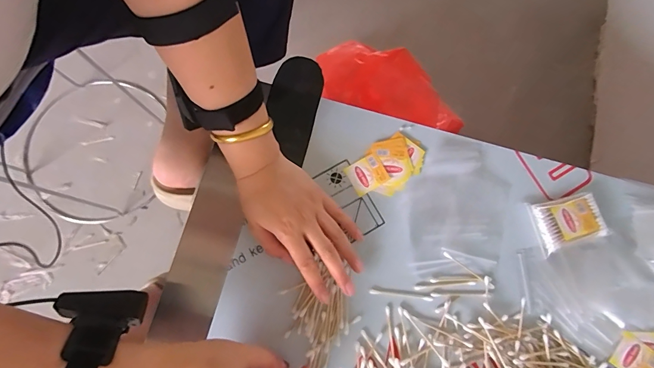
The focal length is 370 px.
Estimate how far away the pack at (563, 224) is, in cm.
43.5
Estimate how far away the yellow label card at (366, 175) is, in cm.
43.9
